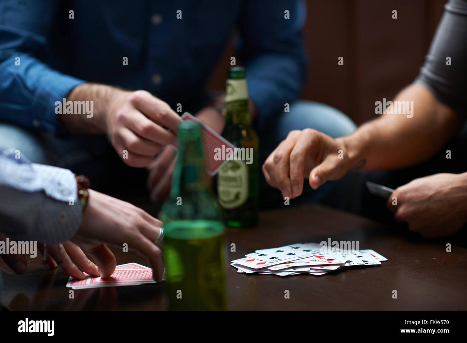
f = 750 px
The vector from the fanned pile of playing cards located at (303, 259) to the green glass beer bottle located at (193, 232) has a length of 24.5 centimetres.
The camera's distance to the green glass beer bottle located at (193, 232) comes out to 78.9 centimetres.
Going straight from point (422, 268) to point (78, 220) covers 44.0 centimetres.
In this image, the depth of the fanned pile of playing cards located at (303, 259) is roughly 98.7 centimetres.
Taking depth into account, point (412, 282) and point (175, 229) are 31.6 centimetres apart.
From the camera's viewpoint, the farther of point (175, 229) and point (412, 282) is point (412, 282).
